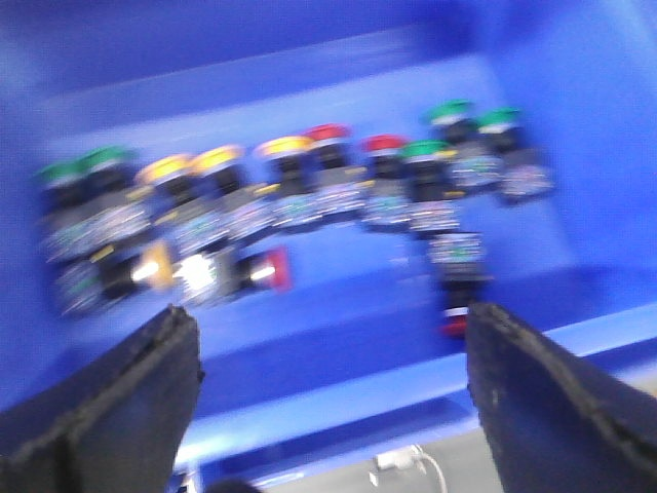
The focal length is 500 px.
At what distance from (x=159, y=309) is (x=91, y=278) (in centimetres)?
5.3

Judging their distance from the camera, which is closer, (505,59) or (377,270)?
(377,270)

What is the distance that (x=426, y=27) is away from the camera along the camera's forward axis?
48.1cm

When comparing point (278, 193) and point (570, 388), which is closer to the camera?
point (570, 388)

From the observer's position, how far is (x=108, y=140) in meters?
0.428

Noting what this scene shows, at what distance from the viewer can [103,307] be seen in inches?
14.48

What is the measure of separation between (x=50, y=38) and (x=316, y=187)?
226 mm

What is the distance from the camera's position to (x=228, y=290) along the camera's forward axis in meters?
0.364

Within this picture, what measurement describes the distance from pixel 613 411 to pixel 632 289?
33.9 centimetres

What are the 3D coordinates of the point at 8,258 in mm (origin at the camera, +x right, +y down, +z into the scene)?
(-204, 22, 323)

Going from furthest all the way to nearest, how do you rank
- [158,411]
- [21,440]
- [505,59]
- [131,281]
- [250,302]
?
1. [505,59]
2. [250,302]
3. [131,281]
4. [158,411]
5. [21,440]

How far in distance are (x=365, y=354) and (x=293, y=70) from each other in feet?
0.849

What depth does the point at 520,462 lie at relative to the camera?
9.0cm

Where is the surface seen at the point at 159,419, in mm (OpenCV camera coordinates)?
(-32, 37, 96)

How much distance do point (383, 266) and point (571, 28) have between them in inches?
8.46

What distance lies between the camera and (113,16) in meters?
0.376

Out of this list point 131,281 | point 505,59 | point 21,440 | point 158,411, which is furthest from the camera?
point 505,59

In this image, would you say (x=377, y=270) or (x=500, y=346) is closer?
(x=500, y=346)

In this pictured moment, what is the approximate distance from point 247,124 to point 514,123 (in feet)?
0.743

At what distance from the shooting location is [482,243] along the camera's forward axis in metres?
0.413

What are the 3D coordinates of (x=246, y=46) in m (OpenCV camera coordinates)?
(-0.073, -0.156, 0.445)

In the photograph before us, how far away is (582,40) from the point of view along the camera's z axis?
1.105 feet

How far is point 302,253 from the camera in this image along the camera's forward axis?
0.407 m
